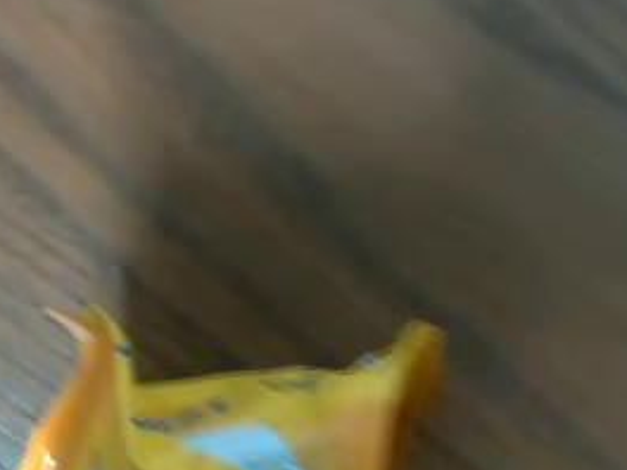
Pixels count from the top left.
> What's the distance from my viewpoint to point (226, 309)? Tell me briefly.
0.157 meters, roughly.
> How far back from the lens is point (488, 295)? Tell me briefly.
Depth: 0.162 meters.
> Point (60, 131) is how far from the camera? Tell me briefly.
0.158 meters, roughly.
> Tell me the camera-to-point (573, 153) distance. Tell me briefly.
The depth is 0.168 meters.
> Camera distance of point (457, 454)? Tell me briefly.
Estimated at 0.158 meters.
